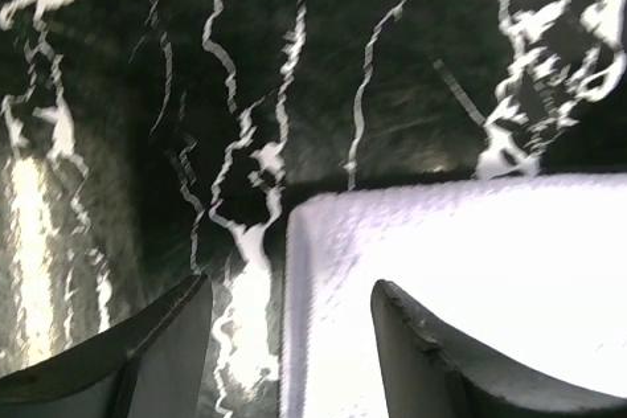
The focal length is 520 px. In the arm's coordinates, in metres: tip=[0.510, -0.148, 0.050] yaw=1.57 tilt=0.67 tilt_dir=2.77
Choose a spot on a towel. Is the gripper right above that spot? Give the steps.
Towel: pixel (582, 275)
Going straight down, the gripper lands at: (264, 257)
Gap right in the image ≈ 0.114 m
Gap up in the image ≈ -0.008 m
Image right, in the arm's axes = (cos(yaw), sin(yaw)) = (cos(1.57), sin(1.57)) = (0.001, 1.000)
Image up, in the arm's axes = (-sin(yaw), cos(yaw)) = (-1.000, 0.001)
Move = gap right * image right + gap up * image up = 0.114 * (0.001, 1.000) + (-0.008) * (-1.000, 0.001) = (0.008, 0.114) m
Goal = tip + move = (0.510, -0.148) + (0.008, 0.114) = (0.518, -0.034) m
Distance to move = sqrt(0.008^2 + 0.114^2) = 0.114 m
Lined up (within 0.02 m)? 0.114 >= 0.02, so no
